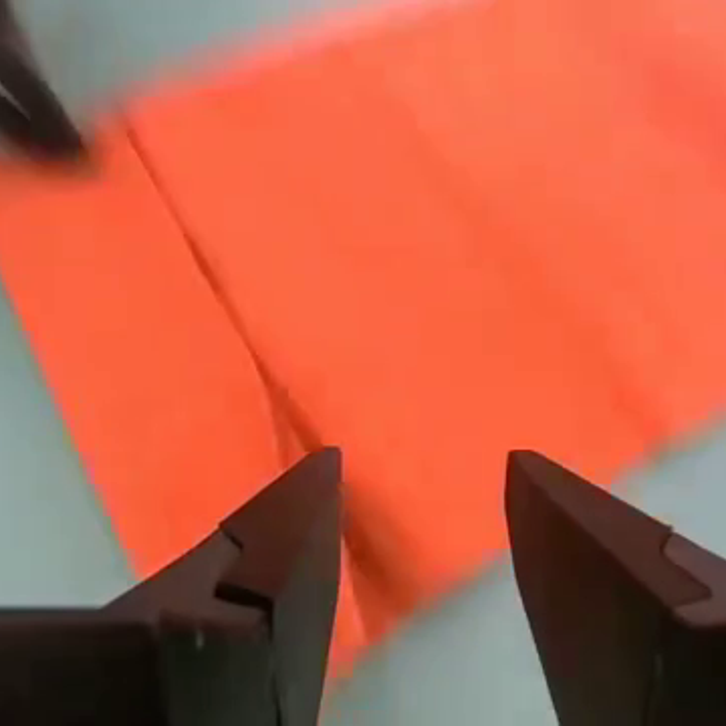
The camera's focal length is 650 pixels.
Locate the towel and estimate the distance from the camera (centimetres).
(517, 263), 24.6 centimetres
